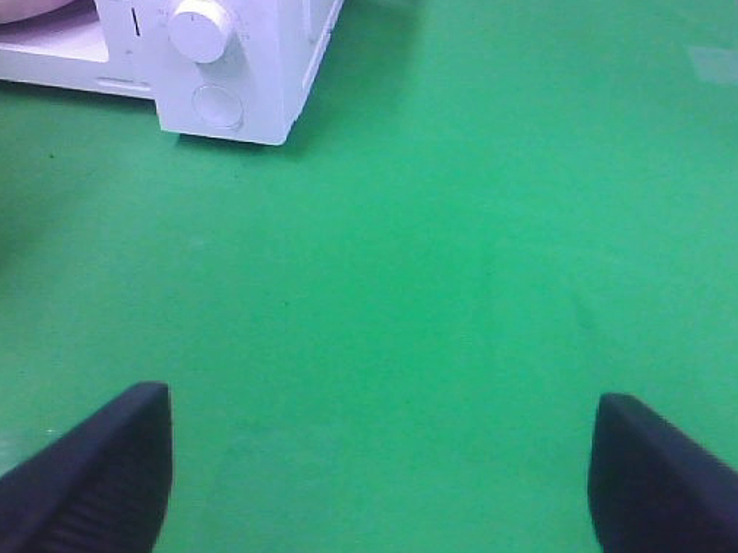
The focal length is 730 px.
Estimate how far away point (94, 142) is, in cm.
54.3
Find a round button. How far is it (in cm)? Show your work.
Pixel: (200, 22)
Edges: (187, 56), (214, 1)
Span in pixels = sqrt((214 - 187)^2 + (56 - 1)^2) = 61 px
Actual span ≈ 3.8 cm
Depth = focal length * actual span / span in pixels = 730 * 3.8 / 61 = 45.5 cm
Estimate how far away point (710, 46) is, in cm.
68.1
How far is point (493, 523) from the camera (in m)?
0.364
